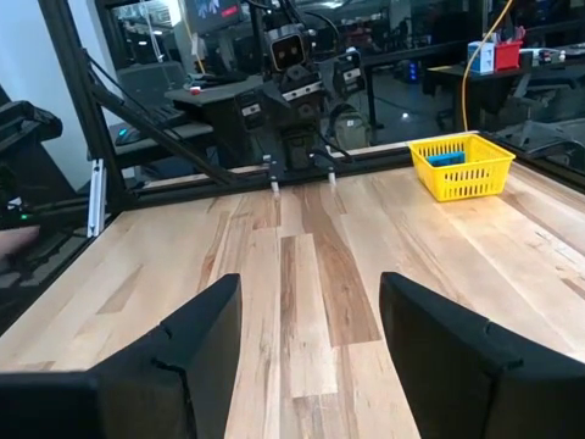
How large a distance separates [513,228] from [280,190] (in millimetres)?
402

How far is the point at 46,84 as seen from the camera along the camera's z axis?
2.223 m

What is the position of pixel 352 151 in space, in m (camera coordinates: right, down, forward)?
(0.129, -0.145, 0.851)

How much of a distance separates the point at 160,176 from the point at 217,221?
407 mm

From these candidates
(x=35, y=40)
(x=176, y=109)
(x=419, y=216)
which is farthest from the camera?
(x=35, y=40)

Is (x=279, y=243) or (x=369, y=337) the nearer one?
(x=369, y=337)

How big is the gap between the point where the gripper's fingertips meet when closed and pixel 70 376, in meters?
0.079

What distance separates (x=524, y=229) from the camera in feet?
1.562

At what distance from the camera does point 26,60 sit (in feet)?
7.073

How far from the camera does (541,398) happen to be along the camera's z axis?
0.169 ft

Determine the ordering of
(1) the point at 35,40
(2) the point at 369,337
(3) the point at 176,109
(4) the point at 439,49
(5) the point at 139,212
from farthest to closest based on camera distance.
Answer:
1. (4) the point at 439,49
2. (1) the point at 35,40
3. (3) the point at 176,109
4. (5) the point at 139,212
5. (2) the point at 369,337

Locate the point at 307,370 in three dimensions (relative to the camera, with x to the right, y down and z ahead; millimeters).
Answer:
(12, 123, 321)

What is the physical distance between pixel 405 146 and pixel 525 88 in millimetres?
2480

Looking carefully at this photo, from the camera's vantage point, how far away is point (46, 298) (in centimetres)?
51.0

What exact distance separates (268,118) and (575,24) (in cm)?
300.3

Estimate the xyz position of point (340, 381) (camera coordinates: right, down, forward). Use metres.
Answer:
(0.037, 0.125, 0.306)

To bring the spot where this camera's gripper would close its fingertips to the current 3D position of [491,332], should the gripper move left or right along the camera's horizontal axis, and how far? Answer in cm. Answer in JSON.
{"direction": "right", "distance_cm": 2.8}

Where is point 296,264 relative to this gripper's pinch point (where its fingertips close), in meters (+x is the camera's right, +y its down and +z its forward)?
(-0.003, 0.035, 0.376)

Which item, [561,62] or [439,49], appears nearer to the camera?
[561,62]

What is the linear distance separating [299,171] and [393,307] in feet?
2.222

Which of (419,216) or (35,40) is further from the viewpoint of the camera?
(35,40)

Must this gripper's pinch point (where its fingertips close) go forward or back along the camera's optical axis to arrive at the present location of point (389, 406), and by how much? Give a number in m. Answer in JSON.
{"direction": "forward", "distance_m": 0.168}

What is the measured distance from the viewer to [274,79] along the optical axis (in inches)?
21.54

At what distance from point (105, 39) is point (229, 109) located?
1857 mm

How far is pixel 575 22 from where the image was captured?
260.0 centimetres

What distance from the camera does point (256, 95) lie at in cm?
54.2

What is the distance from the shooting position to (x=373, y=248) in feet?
1.619
